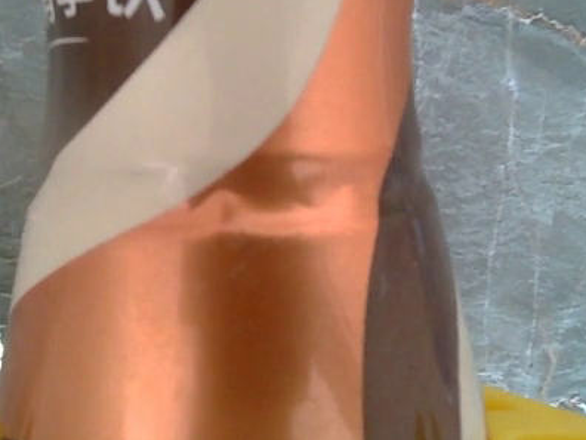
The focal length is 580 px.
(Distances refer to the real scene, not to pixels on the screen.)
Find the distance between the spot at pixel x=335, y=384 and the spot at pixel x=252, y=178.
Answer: 2.3 cm.
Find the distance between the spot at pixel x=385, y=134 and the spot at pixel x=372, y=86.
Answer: 0.6 cm.
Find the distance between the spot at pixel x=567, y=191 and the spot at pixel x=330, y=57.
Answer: 7.7 cm.
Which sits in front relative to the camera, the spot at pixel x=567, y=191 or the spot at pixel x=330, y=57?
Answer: The spot at pixel x=330, y=57.
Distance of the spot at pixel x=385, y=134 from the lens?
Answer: 6.7 cm.
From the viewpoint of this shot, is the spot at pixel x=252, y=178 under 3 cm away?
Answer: No.
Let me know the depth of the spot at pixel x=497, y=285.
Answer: 12.4 cm.
